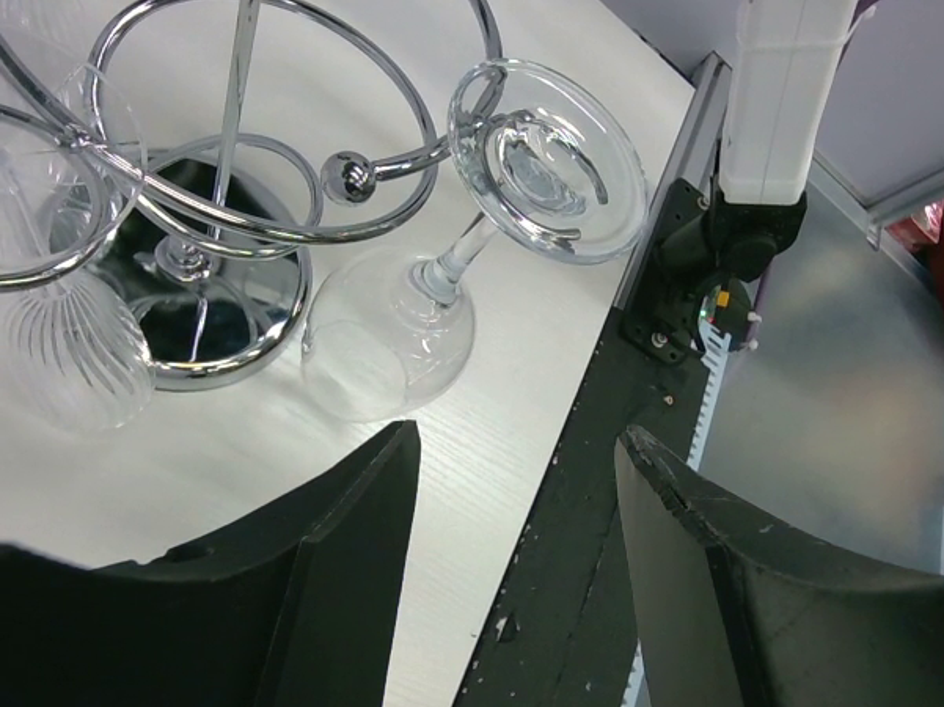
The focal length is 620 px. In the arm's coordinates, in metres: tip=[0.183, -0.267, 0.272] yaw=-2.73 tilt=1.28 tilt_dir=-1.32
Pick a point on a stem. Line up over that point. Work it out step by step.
Stem: at (437, 275)
Where the gripper would land: (319, 532)
Error right in the image ≈ 0.003 m
Error up in the image ≈ 0.083 m
Image right, in the arm's axes = (cos(yaw), sin(yaw)) = (cos(-2.73), sin(-2.73)) = (-0.916, -0.400)
Image up, in the arm's axes = (-sin(yaw), cos(yaw)) = (0.400, -0.916)
Move = error right × image right + error up × image up = 0.003 × (-0.916, -0.400) + 0.083 × (0.400, -0.916) = (0.030, -0.077) m
New position = tip + move = (0.183, -0.267) + (0.030, -0.077) = (0.213, -0.344) m
Distance to move = √(0.030² + (-0.077)²) = 0.083 m
Lined up already (within 0.02 m)? 0.083 ≥ 0.02, so no
